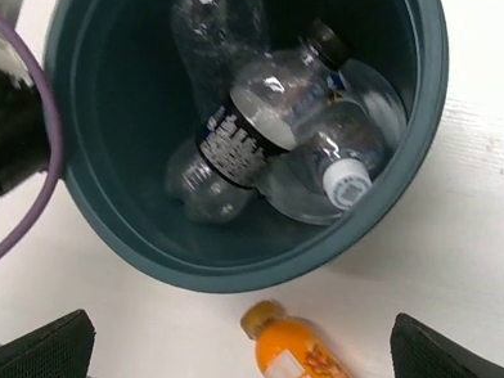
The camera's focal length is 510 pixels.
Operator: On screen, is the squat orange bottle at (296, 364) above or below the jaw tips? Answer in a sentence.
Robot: The squat orange bottle at (296, 364) appears below the jaw tips in the picture.
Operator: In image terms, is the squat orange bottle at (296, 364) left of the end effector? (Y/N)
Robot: N
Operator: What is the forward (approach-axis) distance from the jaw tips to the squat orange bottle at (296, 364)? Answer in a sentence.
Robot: Along where the gripper points, the separation between its tips and the squat orange bottle at (296, 364) is 0.134 m.
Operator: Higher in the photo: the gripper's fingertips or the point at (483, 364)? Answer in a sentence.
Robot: The gripper's fingertips are higher in the photo.
